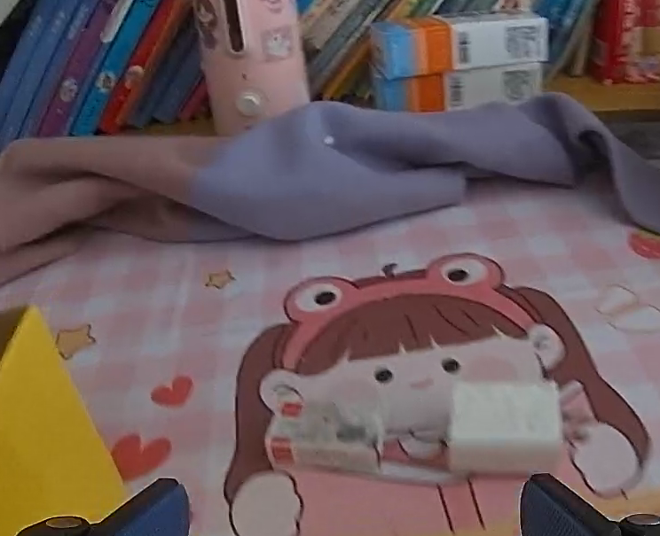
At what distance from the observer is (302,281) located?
0.437 metres

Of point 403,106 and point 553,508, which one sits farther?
point 403,106

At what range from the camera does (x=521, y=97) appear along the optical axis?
0.551 metres

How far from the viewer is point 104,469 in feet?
0.901

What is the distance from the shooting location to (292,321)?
1.324 feet

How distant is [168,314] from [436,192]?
0.211m

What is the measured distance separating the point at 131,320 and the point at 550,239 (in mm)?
291

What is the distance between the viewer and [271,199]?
45.3cm

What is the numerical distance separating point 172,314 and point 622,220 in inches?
12.86

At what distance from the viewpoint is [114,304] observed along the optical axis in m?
0.443

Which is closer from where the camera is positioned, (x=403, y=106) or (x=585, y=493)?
(x=585, y=493)

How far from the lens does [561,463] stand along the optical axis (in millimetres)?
286

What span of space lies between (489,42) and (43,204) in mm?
380

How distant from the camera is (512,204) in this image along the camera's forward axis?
49.1 cm

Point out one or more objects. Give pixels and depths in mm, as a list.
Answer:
- white charger block (503, 438): 275 mm
- pink cylinder (250, 47): 494 mm
- yellow cardboard box (38, 452): 218 mm
- purple cloth (320, 177): 459 mm

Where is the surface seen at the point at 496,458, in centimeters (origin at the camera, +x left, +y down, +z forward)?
(-7.4, 8.4, 27.9)

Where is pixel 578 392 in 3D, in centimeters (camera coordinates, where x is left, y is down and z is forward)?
(-12.9, 6.3, 32.3)

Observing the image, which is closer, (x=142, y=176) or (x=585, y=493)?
(x=585, y=493)
